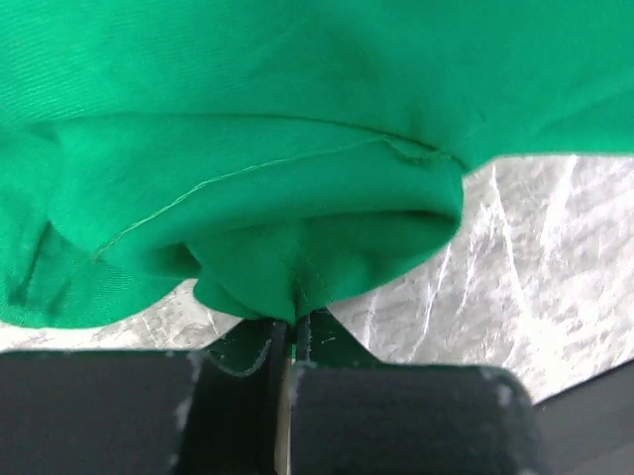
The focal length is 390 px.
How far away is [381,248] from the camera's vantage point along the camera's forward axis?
108 mm

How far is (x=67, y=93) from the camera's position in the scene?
0.072 meters

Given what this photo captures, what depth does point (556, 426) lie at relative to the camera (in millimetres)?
227

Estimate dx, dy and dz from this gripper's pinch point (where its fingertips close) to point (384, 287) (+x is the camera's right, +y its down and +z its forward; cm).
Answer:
(3.5, 0.2, 1.6)

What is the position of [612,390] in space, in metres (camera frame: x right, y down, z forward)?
(0.177, 0.089, 0.228)

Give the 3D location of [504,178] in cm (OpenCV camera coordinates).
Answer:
(7.8, -2.5, 15.9)

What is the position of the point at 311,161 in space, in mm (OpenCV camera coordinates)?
(-1, -17, 85)

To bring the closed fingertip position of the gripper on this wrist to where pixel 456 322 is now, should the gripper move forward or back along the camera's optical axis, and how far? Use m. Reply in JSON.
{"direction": "forward", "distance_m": 0.033}

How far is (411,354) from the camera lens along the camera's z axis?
0.184 m

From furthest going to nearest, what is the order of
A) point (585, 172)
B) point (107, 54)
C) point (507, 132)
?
point (585, 172) → point (507, 132) → point (107, 54)

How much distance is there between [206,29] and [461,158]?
7.0 cm

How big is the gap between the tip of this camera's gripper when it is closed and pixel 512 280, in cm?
10.3

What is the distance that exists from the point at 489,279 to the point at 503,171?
50mm

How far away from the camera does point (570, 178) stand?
0.167 metres

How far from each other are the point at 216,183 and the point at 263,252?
0.081ft

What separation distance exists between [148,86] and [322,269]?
0.206 feet

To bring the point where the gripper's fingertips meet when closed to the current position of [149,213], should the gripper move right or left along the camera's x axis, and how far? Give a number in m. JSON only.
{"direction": "left", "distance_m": 0.029}

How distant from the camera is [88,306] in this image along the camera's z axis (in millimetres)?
125

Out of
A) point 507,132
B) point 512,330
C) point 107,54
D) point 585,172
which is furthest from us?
point 512,330

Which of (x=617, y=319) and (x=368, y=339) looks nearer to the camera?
(x=368, y=339)

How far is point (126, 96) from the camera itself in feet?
0.240

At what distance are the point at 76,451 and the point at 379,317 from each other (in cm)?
15.1

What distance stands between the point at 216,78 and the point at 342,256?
0.057 meters

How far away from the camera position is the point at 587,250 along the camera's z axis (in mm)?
185

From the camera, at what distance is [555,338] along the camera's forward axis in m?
0.203

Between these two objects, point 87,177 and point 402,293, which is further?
point 402,293

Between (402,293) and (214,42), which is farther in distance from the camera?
(402,293)
